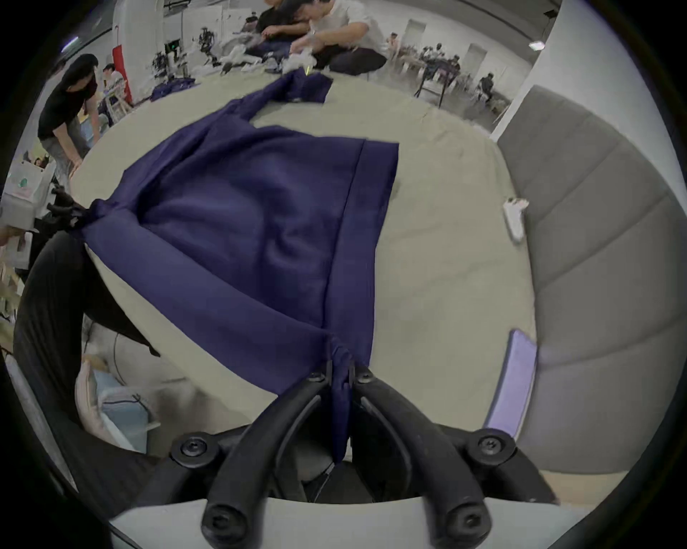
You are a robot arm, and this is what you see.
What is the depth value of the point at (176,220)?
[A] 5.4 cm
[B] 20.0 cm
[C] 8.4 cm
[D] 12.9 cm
[B] 20.0 cm
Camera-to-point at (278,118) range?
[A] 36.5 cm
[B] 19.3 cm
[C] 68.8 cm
[A] 36.5 cm
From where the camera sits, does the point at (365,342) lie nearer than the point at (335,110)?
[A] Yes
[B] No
[A] Yes
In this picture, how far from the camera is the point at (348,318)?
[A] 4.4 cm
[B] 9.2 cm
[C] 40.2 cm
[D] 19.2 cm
[D] 19.2 cm
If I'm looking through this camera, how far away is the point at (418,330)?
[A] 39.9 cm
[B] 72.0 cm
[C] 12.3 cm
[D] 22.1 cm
[D] 22.1 cm
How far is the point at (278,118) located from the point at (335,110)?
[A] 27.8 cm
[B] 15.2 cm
[B] 15.2 cm
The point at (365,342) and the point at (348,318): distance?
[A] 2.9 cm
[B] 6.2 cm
[A] 2.9 cm
